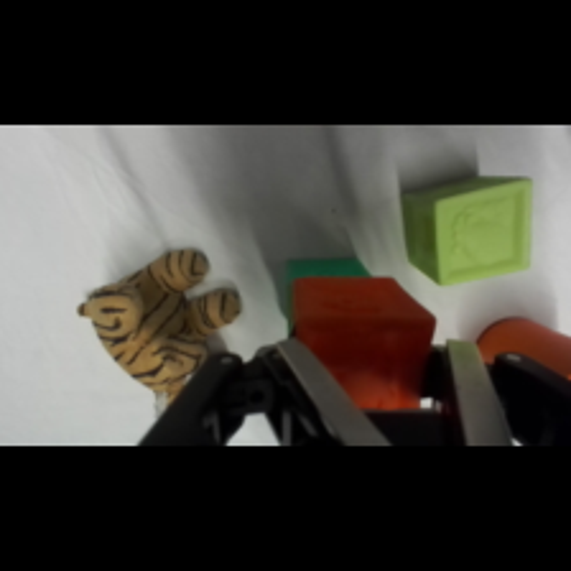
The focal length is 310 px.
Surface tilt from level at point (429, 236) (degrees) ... 87
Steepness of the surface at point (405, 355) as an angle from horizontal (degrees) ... 4
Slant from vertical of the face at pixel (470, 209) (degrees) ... 84
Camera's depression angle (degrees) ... 72
